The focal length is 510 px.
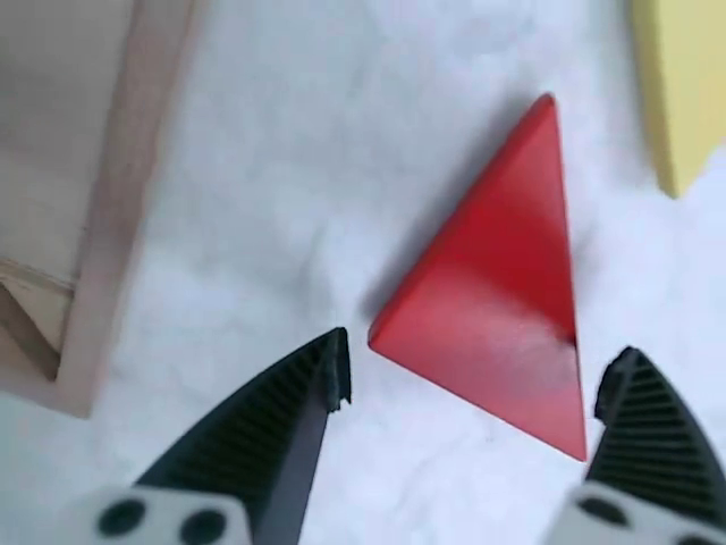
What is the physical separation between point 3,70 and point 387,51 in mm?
81

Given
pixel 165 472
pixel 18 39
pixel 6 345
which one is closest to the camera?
pixel 165 472

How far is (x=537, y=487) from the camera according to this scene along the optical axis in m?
0.15

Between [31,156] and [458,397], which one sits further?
[458,397]

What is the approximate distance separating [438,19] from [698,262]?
8.0cm

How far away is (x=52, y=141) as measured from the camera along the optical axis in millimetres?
114

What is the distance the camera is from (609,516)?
0.07 metres

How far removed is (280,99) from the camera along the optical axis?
0.11 metres

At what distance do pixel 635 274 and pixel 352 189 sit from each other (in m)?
0.07

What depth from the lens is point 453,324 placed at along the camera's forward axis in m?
0.12

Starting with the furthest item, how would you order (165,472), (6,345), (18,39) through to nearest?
(6,345) → (18,39) → (165,472)

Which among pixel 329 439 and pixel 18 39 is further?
pixel 329 439

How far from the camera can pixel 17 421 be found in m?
0.15

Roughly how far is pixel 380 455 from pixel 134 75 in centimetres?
11.6

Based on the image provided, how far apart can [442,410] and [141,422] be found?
8.8cm

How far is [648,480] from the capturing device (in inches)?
3.27

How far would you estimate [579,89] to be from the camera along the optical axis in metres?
0.10

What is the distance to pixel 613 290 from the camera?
0.402 feet

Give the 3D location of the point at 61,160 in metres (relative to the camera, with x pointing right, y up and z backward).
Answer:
(-0.070, 0.025, -0.115)

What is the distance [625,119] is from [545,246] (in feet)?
0.10

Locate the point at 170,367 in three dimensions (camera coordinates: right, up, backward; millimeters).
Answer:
(-56, -26, -142)

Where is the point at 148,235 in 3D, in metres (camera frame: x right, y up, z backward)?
(-0.055, 0.009, -0.124)
